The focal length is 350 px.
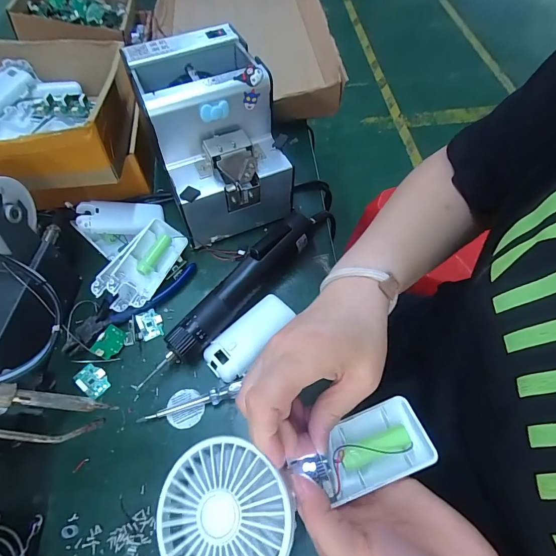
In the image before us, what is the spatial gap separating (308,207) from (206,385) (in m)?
0.250

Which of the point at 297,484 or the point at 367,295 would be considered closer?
the point at 297,484

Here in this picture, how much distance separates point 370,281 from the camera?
26.4 cm

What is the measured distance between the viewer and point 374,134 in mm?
1596

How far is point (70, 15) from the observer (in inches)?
19.79

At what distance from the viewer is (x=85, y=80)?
1.458 ft

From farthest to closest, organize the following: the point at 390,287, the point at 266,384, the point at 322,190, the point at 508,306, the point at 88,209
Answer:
1. the point at 322,190
2. the point at 88,209
3. the point at 390,287
4. the point at 508,306
5. the point at 266,384

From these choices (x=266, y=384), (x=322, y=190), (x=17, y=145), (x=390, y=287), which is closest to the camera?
(x=266, y=384)

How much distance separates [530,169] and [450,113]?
66.07 inches

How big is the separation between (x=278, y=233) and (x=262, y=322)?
0.097 meters

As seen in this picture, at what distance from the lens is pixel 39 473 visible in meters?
0.280

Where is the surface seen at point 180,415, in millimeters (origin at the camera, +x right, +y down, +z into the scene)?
(-88, 123, 308)

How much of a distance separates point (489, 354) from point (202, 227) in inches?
11.07

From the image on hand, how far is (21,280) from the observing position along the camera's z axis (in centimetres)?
29.6

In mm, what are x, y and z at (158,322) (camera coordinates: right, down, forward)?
(-123, 45, 352)

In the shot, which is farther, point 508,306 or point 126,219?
point 126,219

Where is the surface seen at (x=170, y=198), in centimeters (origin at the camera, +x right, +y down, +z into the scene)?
(-13.7, -10.0, 43.4)

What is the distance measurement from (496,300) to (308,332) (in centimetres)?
12.7

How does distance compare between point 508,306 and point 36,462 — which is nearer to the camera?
point 508,306

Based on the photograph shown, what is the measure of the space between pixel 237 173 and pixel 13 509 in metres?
0.347

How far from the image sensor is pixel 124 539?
10.34 inches

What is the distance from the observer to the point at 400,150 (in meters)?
1.543

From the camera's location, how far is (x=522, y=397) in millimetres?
211
